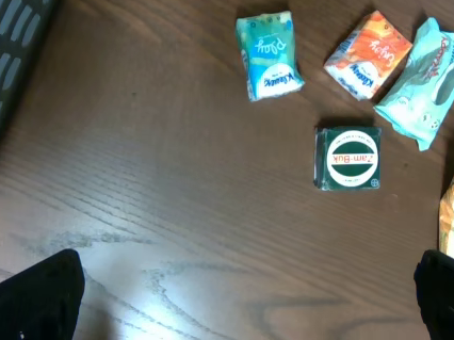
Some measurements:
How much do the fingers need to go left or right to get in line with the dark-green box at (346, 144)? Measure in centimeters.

9.8 right

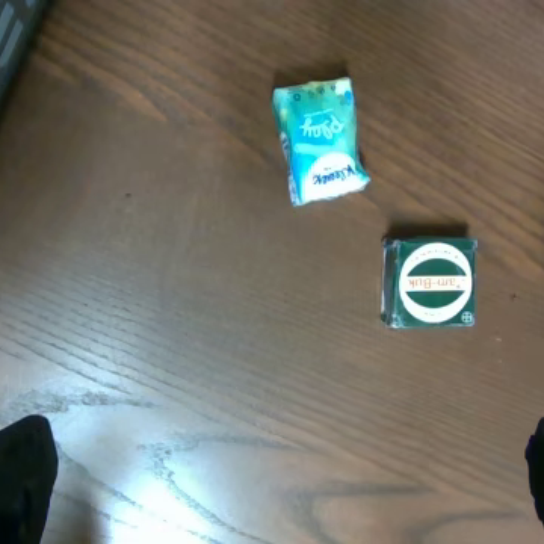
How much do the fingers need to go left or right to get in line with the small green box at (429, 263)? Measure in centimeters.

10.0 right

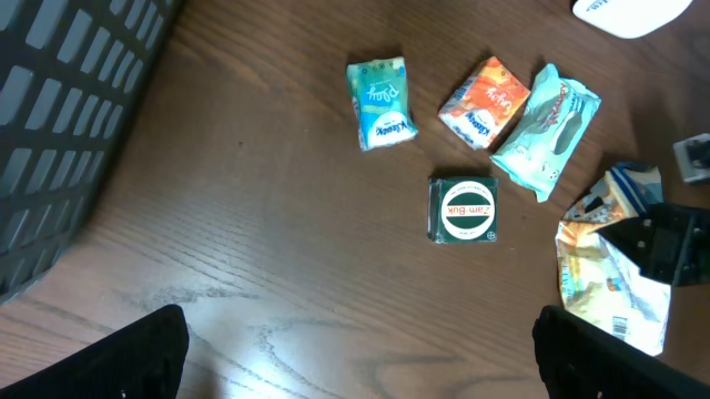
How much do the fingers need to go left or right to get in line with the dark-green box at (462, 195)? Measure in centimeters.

9.8 right

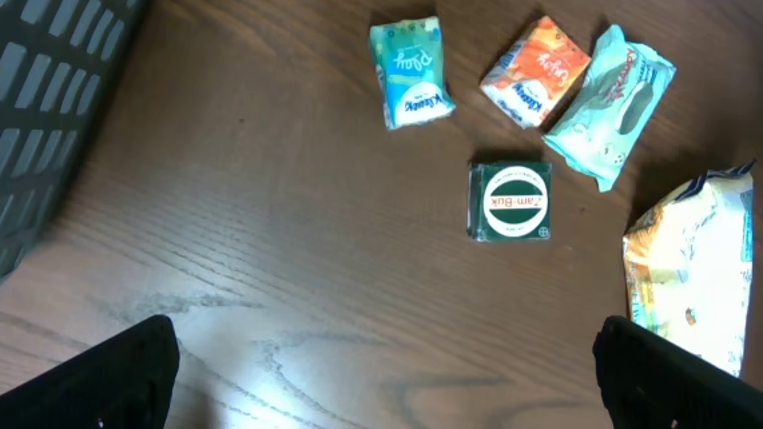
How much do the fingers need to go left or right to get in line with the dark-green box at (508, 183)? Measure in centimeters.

9.8 right

